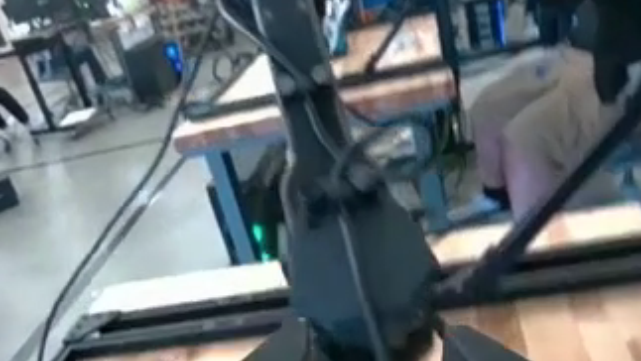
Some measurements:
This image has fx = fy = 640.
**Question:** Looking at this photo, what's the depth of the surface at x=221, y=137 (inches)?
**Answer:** 70 inches

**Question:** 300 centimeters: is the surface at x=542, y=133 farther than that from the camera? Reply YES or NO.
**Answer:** NO

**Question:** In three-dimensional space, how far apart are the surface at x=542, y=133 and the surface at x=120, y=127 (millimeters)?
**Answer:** 4338 millimeters

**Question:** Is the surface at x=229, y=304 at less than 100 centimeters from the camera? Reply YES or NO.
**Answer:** YES

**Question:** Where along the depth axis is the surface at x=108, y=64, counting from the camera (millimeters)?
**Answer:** 5383 millimeters

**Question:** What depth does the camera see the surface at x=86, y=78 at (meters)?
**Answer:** 5.37 meters

